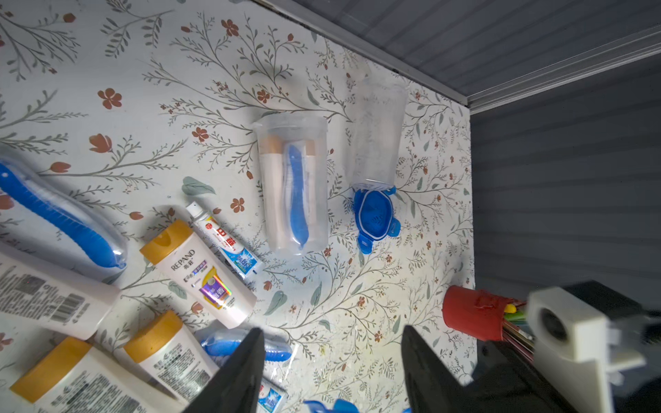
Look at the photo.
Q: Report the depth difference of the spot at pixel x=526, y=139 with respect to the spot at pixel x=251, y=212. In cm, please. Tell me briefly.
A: The gap is 29.0 cm.
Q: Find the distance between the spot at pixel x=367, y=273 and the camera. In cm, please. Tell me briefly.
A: Somewhere near 39.0 cm.
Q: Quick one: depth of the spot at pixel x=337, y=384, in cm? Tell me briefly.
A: Depth: 34.9 cm.
